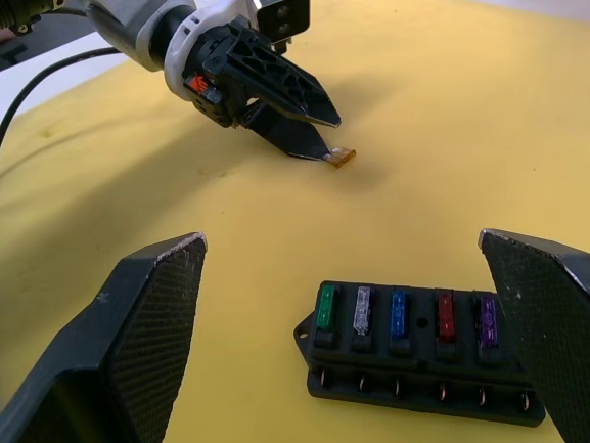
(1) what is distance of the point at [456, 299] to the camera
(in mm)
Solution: approximately 160 mm
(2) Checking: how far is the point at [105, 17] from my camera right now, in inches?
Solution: approximately 10.3 in
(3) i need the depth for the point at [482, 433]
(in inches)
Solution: approximately 6.2 in
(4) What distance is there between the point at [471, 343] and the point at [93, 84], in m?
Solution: approximately 0.437 m
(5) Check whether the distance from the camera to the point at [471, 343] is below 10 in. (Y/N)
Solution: Y
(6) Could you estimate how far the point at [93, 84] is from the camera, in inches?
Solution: approximately 16.6 in
